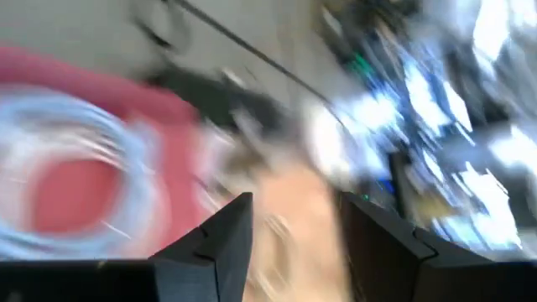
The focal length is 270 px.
> Which direction, left or right, would a camera pan that heads away from the bin at 181,159?
Right
> Of right or left, which half of the picture lacks the part of the bin at 181,159?
Right
